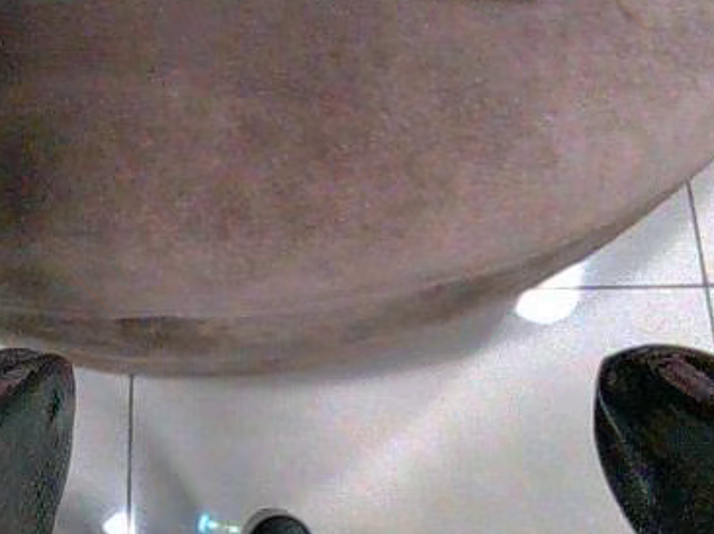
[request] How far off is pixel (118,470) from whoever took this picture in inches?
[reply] 27.4
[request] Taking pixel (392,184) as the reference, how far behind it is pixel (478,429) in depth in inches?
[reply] 13.3
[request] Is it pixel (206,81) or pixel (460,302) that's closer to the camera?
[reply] pixel (206,81)
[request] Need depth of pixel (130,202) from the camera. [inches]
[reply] 15.0
